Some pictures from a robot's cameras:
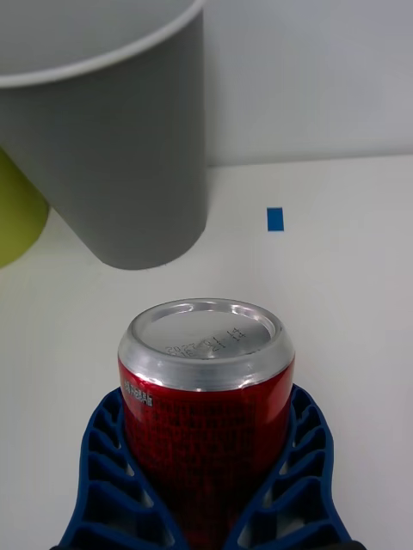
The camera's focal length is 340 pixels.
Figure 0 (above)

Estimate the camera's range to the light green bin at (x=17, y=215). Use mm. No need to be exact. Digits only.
384
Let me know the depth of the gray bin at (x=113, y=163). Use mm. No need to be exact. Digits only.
240
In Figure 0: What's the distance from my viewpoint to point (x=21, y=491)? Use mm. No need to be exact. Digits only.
278
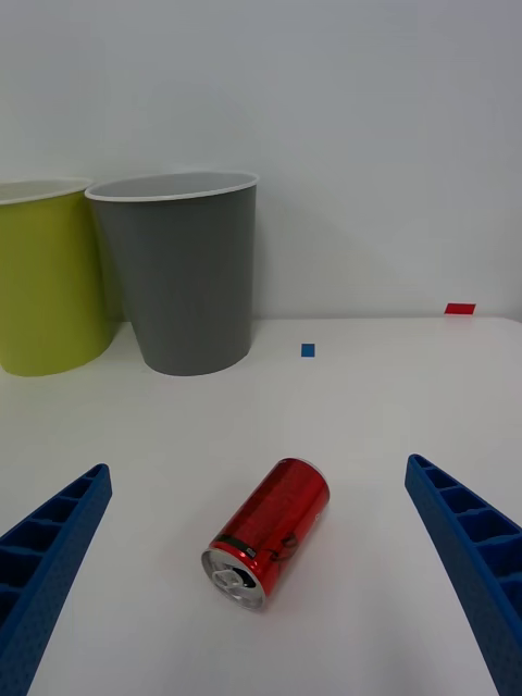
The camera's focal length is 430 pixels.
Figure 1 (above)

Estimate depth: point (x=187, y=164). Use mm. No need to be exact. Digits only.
596
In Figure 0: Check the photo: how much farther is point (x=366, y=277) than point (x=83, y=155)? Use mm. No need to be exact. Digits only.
124
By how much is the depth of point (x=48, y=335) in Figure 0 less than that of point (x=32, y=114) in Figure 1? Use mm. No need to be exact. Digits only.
225
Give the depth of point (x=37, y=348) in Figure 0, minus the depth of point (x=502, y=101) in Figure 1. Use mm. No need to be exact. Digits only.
-182
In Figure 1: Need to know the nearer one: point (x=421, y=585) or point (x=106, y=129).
point (x=421, y=585)
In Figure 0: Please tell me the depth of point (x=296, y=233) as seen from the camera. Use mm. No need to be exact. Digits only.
392
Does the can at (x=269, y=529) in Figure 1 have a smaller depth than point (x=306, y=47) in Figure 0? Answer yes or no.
yes
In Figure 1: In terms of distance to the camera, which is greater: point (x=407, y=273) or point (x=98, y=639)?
point (x=407, y=273)
